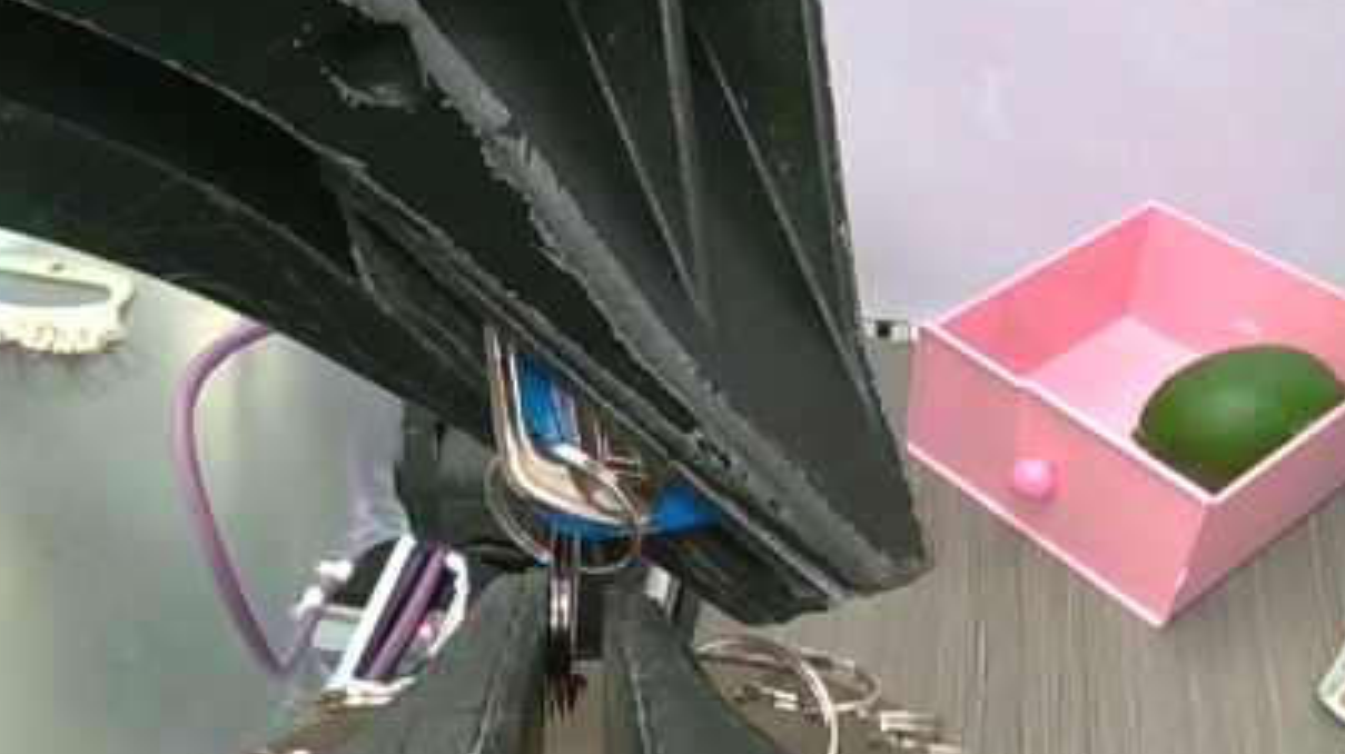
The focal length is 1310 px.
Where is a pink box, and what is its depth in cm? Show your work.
Position in the image: (992, 402)
Edge pixels: (1010, 280), (1320, 500)
Size in the image = √((1320 - 1010)² + (500 - 280)²) = 380 px
Actual size ≈ 16.5 cm
Depth = focal length · actual size / size in the image = 1310 · 16.5 / 380 = 56.9 cm
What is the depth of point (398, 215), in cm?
12.1
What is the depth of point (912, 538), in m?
0.145
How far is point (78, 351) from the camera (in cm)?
71.8
